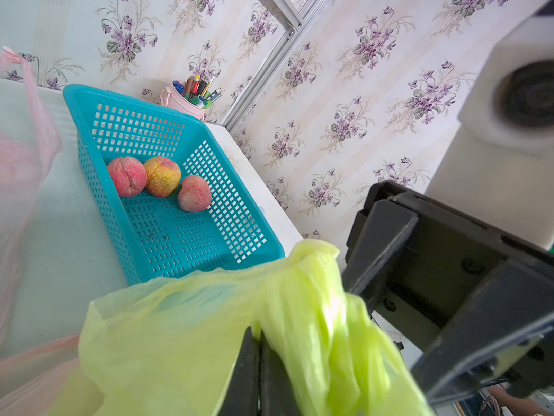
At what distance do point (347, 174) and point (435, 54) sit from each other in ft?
1.16

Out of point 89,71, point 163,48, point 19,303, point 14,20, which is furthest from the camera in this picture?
point 163,48

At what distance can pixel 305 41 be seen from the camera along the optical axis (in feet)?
2.47

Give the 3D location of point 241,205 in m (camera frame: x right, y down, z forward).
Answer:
(-0.073, -0.006, 0.470)

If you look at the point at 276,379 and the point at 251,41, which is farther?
the point at 251,41

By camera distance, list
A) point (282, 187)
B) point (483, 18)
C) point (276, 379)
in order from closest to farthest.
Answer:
point (276, 379) → point (483, 18) → point (282, 187)

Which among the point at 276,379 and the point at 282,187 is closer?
the point at 276,379

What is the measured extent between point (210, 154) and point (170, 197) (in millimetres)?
121

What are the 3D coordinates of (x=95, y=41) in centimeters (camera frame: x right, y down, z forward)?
(-35.4, -30.4, 42.4)

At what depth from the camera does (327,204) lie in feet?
2.64

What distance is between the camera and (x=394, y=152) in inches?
27.61

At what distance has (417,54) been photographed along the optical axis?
64.5 cm

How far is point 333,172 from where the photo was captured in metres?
0.78

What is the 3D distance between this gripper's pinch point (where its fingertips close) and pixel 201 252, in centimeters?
36.5

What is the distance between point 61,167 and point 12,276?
6.66 inches

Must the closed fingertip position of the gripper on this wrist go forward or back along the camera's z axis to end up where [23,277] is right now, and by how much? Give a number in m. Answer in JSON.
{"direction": "forward", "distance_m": 0.140}

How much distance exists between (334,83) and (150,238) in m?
0.67

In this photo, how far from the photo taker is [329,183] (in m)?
0.79

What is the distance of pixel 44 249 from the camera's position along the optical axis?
0.862 ft

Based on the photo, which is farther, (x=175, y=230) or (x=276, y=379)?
(x=175, y=230)

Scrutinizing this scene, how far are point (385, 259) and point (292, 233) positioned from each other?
620mm

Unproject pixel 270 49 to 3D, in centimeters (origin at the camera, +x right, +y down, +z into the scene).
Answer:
(-2.2, -48.6, 75.9)

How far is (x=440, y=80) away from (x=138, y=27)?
732mm

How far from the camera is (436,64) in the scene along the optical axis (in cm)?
63.2

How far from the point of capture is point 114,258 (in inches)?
12.42

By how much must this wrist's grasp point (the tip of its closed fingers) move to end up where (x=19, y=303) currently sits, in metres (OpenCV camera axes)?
(-0.260, 0.043, 0.128)

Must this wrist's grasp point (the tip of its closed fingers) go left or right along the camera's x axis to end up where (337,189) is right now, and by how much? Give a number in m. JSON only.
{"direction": "right", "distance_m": 0.203}
